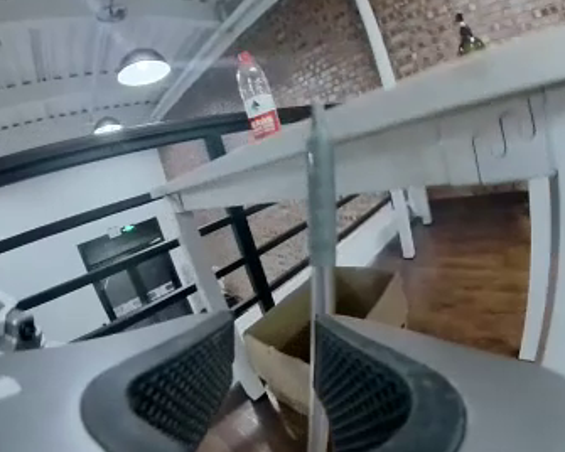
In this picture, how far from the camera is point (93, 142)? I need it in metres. That's 0.59 m.
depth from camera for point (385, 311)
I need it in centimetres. It's about 67 cm away.
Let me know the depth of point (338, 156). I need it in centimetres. Approximately 20 cm.
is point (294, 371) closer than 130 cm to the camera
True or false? True.
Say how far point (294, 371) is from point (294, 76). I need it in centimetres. ~237 cm
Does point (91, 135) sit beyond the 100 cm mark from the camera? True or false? False.
